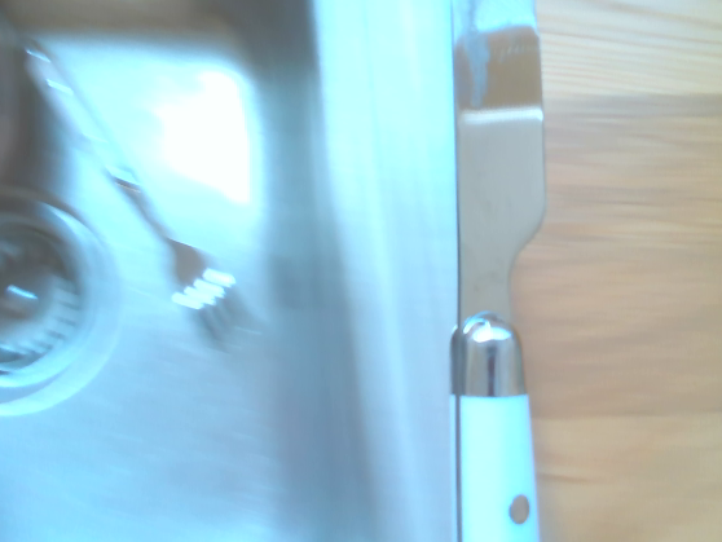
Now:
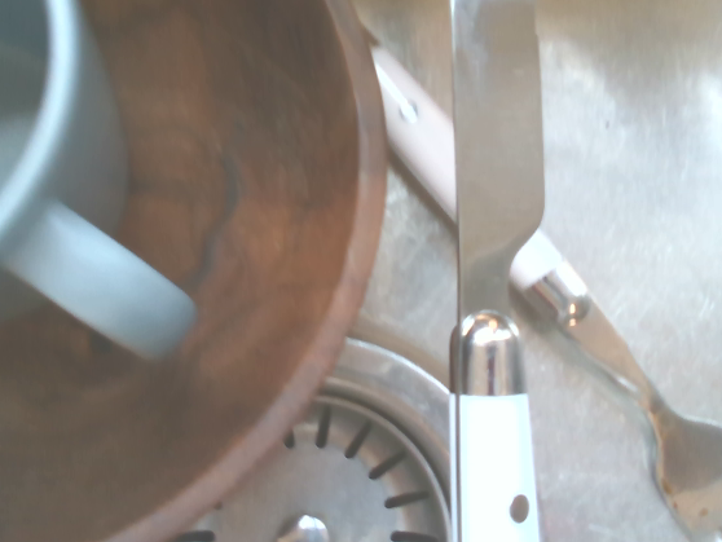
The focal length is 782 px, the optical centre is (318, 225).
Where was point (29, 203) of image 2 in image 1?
out of view
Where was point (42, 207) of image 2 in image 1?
out of view
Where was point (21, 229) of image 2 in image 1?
out of view
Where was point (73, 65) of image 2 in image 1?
out of view
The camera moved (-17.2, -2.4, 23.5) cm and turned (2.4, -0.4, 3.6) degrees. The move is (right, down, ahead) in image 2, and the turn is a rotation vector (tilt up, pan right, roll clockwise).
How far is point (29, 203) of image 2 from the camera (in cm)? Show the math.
In image 1: out of view, so can't triangulate
Depth: about 13.0 cm
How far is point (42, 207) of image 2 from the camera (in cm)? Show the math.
In image 1: out of view, so can't triangulate
Depth: about 13.3 cm
